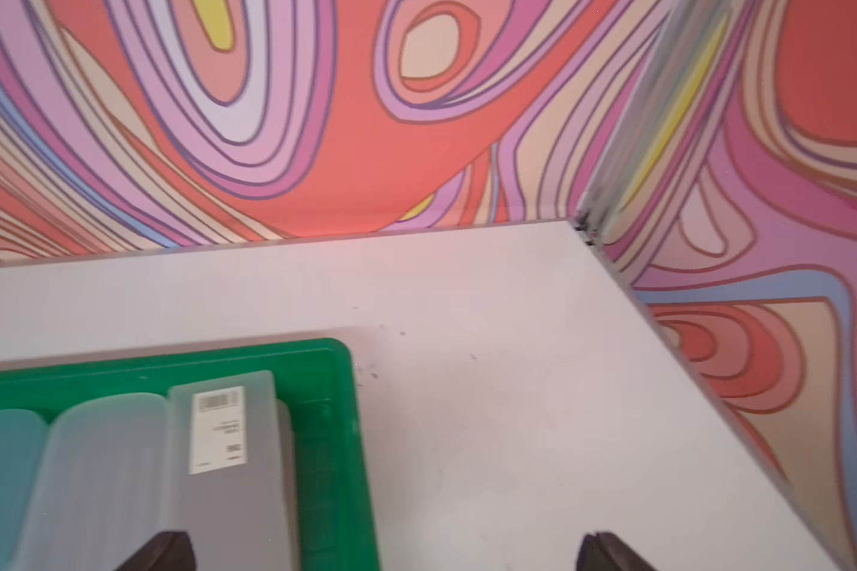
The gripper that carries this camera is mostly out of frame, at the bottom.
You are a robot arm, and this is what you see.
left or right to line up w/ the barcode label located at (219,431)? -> left
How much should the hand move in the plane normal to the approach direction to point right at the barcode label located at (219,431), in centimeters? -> left: 12.2, down: 9.1
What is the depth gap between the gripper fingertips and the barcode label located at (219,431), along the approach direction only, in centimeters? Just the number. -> 15.1
